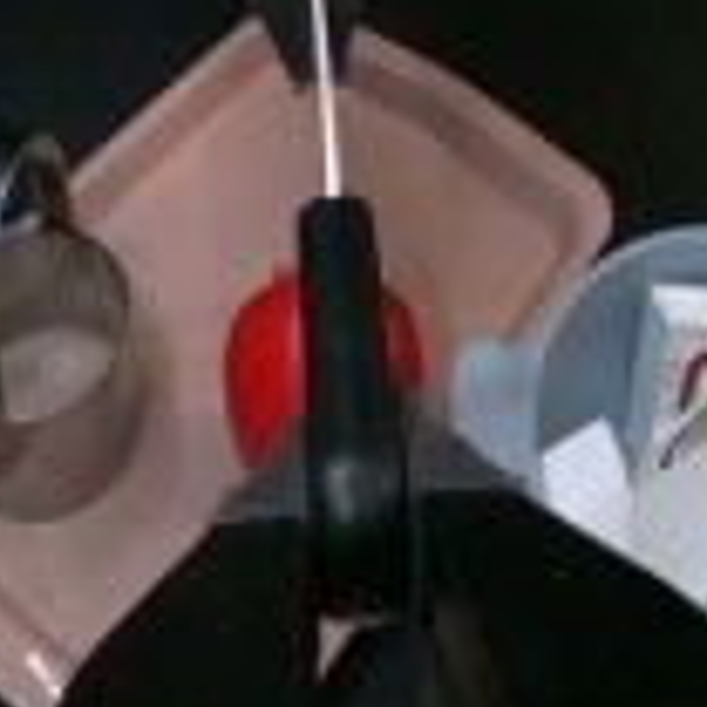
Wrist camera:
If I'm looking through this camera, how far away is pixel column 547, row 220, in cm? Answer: Around 36.8 centimeters.
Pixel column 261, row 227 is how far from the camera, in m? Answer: It's 0.363 meters away.
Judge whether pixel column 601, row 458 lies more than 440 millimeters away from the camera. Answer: No.
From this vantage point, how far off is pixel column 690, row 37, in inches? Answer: I'd say 17.4 inches.
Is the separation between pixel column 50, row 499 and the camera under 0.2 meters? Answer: No.
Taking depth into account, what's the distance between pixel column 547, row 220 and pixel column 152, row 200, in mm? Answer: Around 136 millimeters, point to point.
